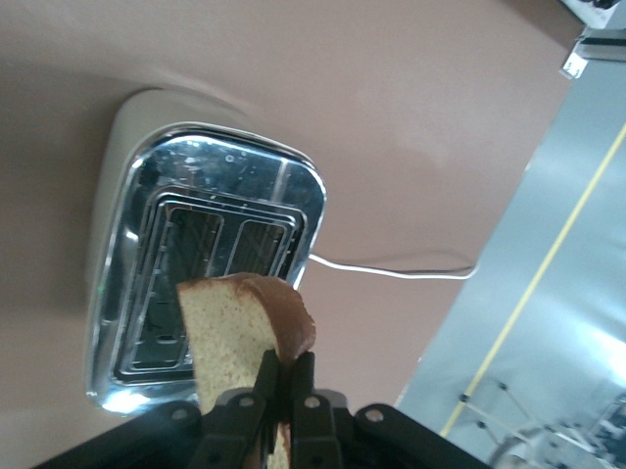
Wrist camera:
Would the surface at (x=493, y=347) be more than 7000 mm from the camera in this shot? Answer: No
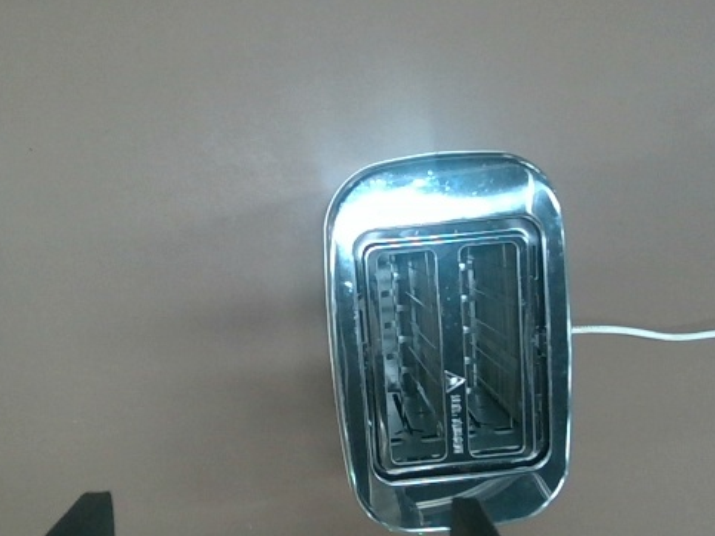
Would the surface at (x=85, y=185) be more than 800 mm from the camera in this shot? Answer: No
